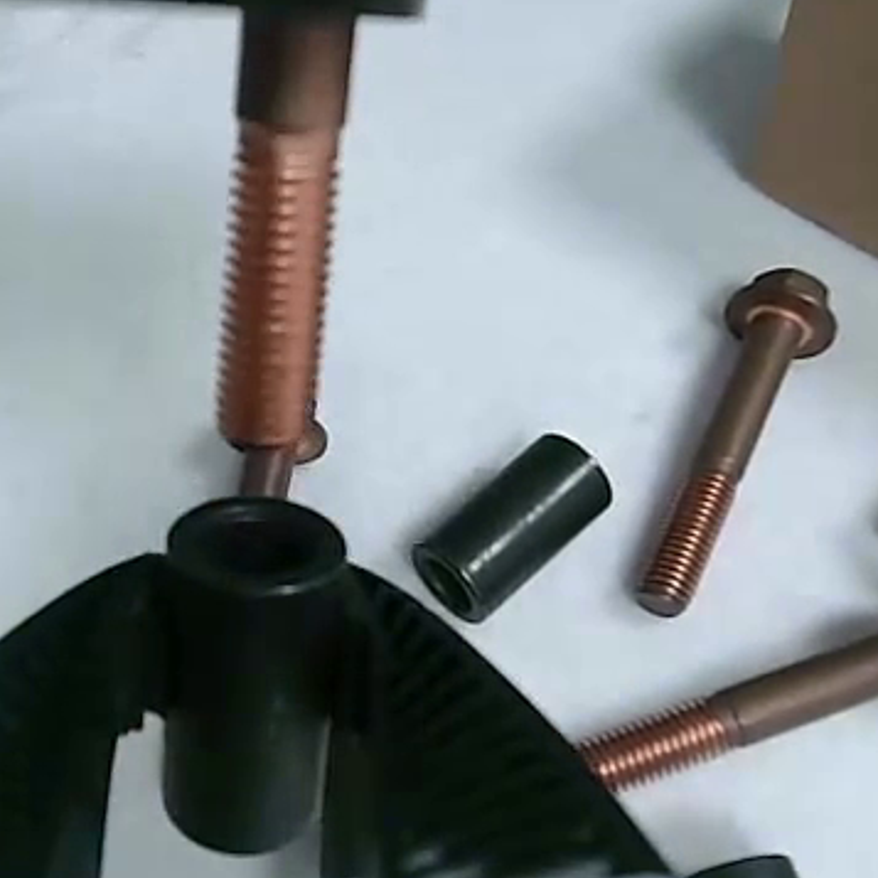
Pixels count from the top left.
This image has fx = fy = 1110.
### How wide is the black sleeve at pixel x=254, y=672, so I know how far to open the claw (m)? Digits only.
0.019

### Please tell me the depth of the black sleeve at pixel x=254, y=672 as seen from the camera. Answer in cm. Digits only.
11.3

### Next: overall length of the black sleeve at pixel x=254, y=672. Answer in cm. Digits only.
3.9

